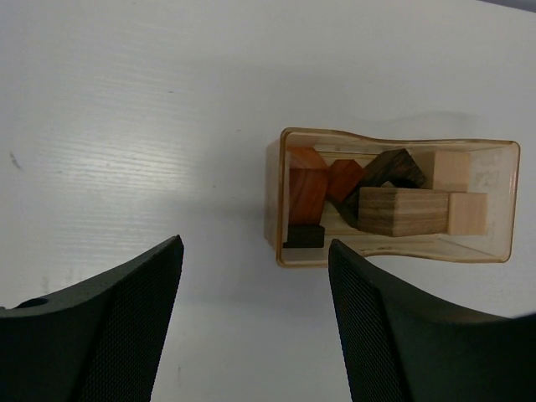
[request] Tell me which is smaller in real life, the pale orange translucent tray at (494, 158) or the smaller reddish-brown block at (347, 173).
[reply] smaller reddish-brown block
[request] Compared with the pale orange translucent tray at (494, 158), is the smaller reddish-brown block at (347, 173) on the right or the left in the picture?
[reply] left
